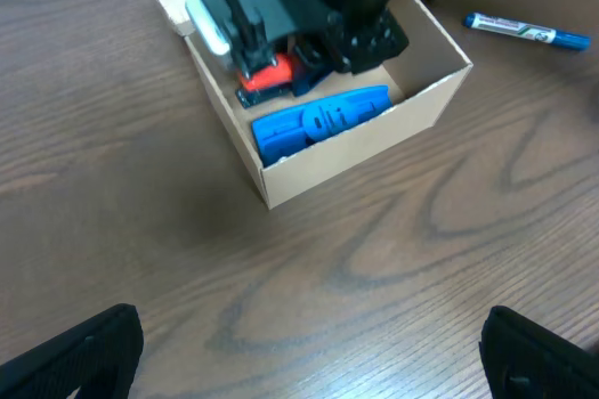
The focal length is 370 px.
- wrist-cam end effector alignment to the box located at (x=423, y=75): Right by 0.11 metres / up by 0.02 metres
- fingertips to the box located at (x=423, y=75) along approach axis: 0.29 metres
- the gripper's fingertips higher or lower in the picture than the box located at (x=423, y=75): Lower
